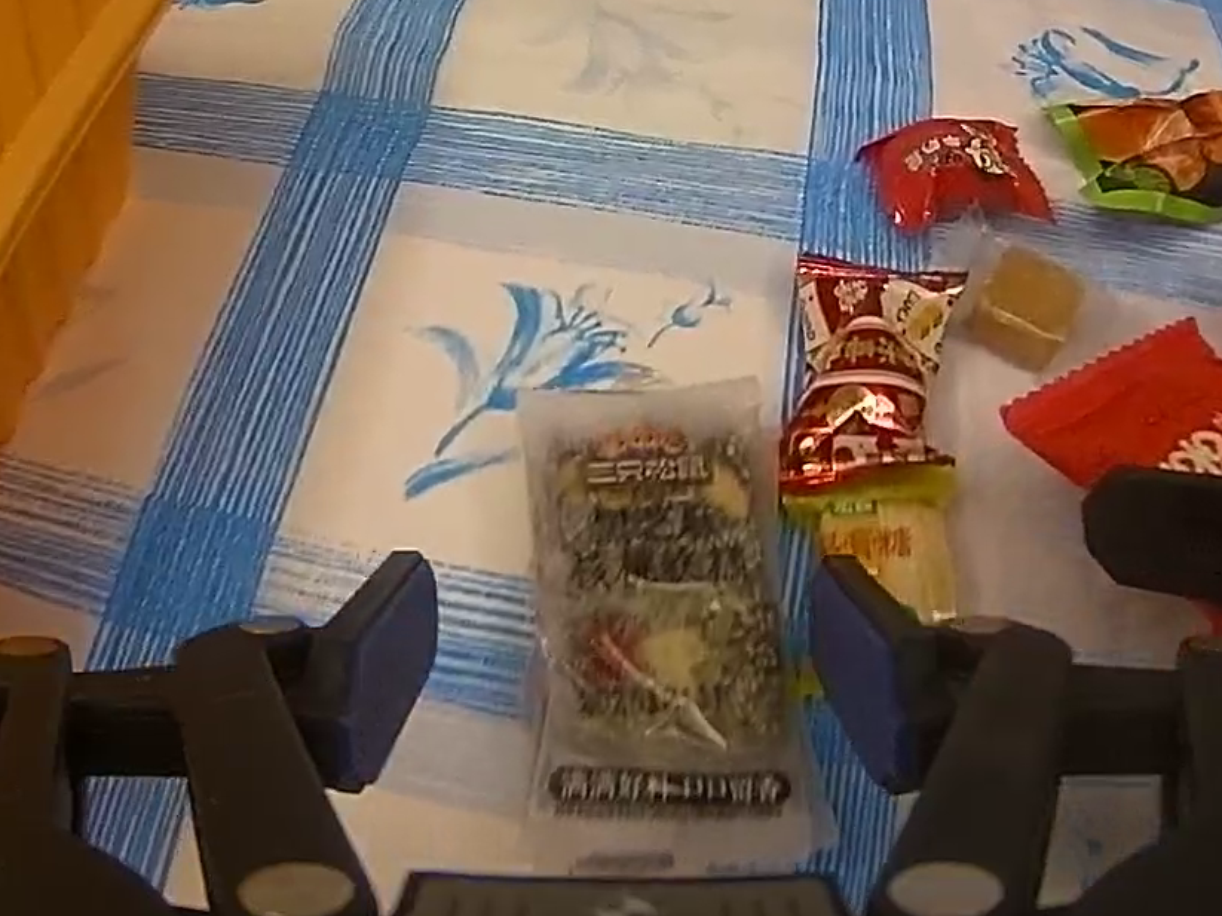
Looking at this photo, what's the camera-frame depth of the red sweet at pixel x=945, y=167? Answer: roughly 0.227 metres
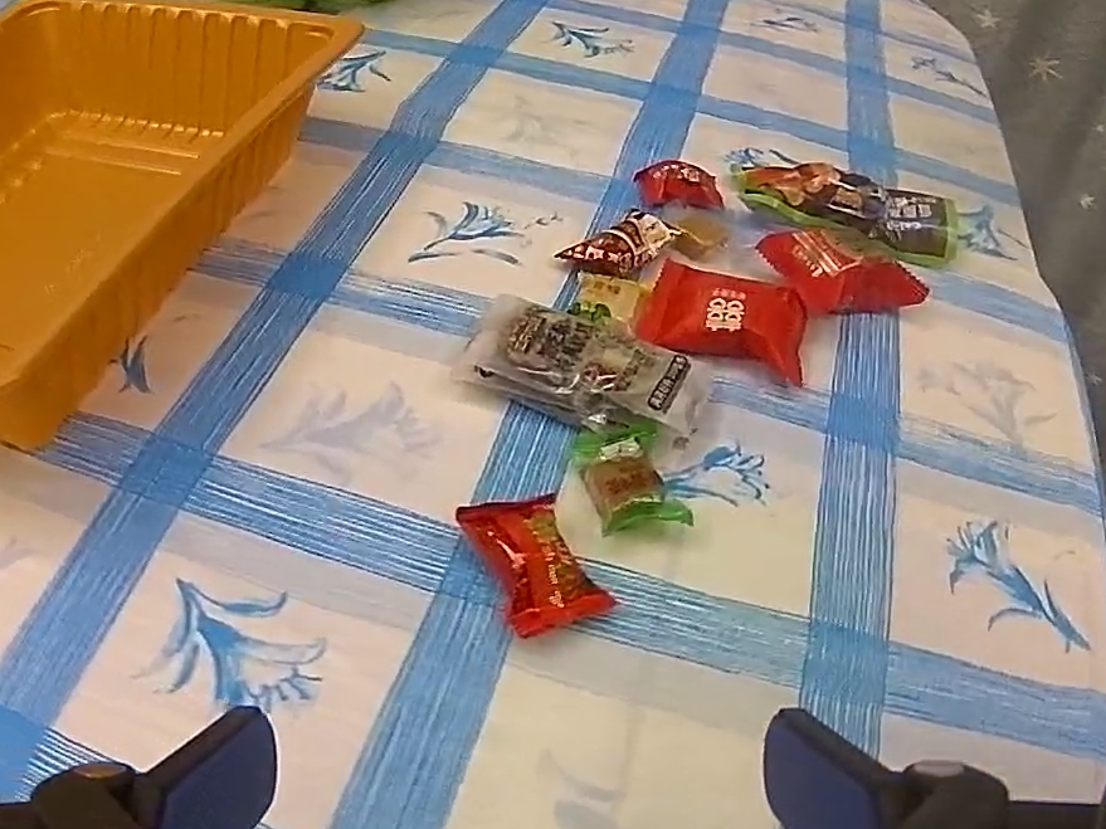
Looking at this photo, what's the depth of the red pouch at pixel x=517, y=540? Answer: roughly 0.274 metres
